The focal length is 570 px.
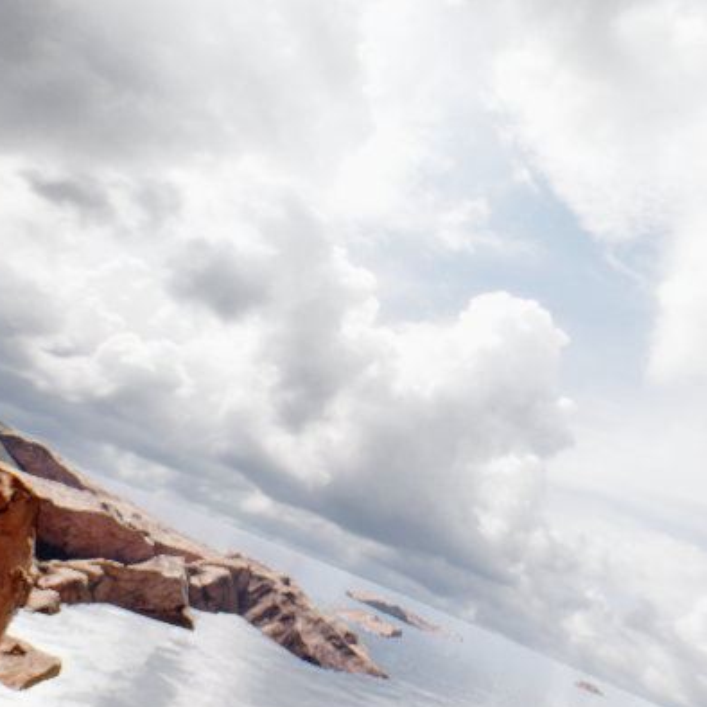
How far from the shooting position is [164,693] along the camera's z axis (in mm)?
85297

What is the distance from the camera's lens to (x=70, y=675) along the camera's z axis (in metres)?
79.9

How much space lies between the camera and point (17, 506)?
56.6m

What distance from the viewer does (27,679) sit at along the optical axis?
72.1m

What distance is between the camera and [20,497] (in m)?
57.0
